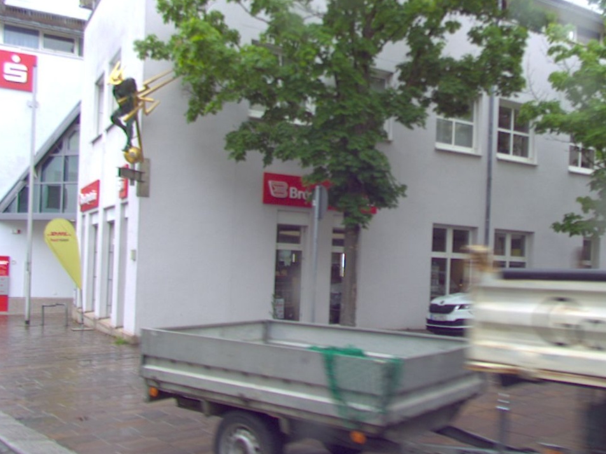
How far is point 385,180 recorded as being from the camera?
40.1ft

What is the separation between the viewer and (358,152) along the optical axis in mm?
10967

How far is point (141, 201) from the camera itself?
12.6 m

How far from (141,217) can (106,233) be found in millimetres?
3938

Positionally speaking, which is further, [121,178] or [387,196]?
[121,178]

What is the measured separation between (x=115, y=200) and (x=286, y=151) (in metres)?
4.45

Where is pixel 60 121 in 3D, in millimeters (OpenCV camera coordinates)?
(-8218, -3488, 23014)

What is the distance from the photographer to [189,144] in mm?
13100

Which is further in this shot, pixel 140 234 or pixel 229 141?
pixel 229 141

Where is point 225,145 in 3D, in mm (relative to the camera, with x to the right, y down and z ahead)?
(-1561, -1624, 13410)

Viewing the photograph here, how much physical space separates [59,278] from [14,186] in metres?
3.31

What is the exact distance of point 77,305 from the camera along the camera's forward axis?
62.9 ft

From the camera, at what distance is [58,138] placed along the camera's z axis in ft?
68.9

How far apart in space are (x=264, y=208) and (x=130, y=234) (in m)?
2.74

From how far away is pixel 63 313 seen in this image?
21.6 meters

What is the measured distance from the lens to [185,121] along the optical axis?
13.1 meters

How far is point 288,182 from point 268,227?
1.04 meters

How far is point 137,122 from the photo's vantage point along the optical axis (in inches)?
509

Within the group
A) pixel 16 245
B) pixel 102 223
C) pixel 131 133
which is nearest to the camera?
pixel 131 133

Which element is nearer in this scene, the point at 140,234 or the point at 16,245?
the point at 140,234

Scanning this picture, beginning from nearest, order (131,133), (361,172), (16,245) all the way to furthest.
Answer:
(361,172), (131,133), (16,245)

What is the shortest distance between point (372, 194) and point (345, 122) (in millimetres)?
1589

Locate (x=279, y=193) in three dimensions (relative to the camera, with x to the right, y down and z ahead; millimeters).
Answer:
(-461, -689, 13864)
